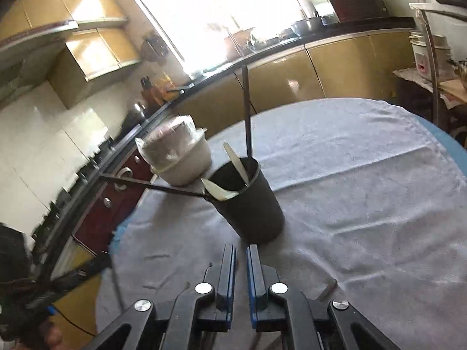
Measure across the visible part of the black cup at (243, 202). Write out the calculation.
Real size ≈ 12.3 cm
Edge pixels: (225, 164), (264, 243)
Size in the image = √((264 − 225)² + (243 − 164)²) = 88 px
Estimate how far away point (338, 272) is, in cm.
19.4
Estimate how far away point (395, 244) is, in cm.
17.3
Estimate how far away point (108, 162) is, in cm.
60.9
